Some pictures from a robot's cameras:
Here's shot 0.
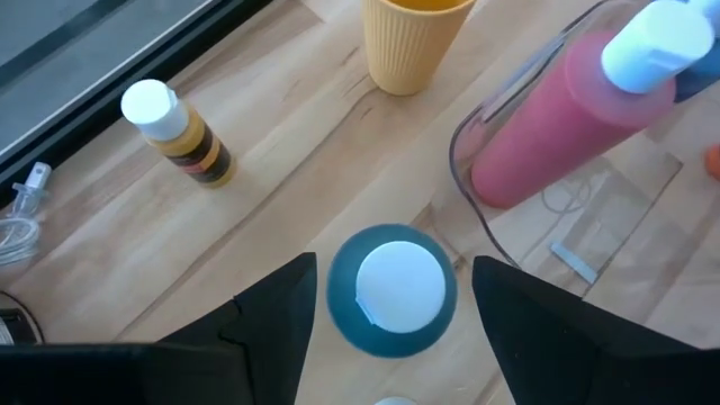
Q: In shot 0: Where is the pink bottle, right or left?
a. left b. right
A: b
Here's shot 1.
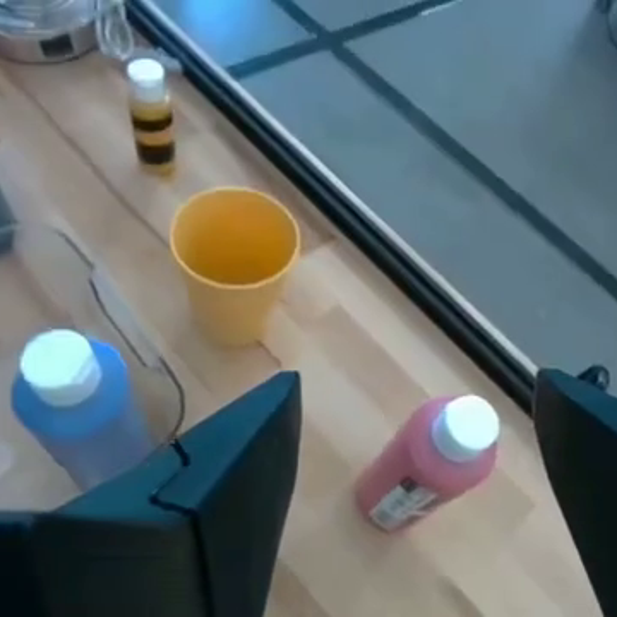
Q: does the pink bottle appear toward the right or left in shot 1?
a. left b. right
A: b
